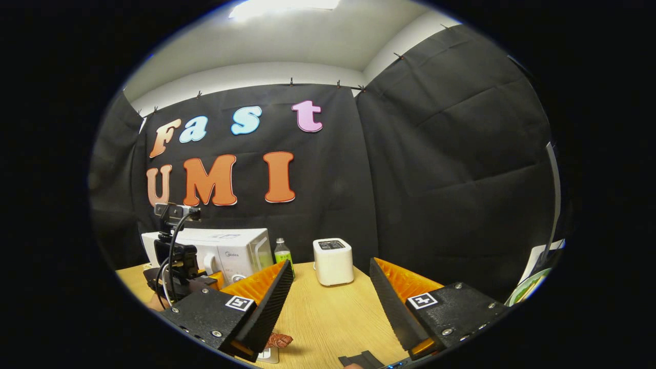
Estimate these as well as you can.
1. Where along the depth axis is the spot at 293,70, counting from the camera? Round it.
176 cm.
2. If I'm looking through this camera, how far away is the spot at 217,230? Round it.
50 cm.
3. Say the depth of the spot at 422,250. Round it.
64 cm.
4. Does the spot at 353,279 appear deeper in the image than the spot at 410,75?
No.
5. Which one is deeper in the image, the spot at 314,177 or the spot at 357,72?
The spot at 357,72.
